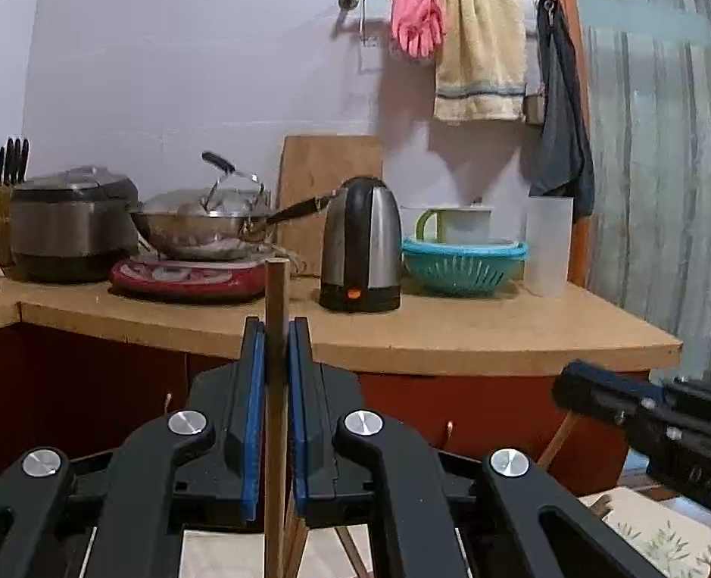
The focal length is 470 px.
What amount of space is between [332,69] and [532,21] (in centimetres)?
56.8

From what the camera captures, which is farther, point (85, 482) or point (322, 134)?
point (322, 134)

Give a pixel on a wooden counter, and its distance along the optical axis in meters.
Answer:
(428, 332), 0.705 meters

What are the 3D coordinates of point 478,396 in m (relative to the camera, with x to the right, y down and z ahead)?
(0.180, 0.158, 0.651)

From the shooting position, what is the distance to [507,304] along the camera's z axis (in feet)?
2.941

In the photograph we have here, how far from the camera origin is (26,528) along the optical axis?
49 mm

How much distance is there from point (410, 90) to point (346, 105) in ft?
0.566

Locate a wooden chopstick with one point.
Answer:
(274, 522)

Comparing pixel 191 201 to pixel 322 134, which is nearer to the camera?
pixel 191 201

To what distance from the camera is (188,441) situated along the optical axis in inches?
2.98

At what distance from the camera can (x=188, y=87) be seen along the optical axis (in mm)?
1150

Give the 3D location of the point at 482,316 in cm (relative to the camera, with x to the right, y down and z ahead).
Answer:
(22.4, 5.2, 80.2)

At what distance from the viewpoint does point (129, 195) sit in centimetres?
95.7

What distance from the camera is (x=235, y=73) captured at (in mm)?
1135

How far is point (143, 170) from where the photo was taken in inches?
47.14

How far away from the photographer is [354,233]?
76.2cm

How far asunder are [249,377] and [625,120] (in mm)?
1625

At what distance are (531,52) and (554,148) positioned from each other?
0.278 meters

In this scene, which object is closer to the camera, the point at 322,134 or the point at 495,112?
the point at 495,112
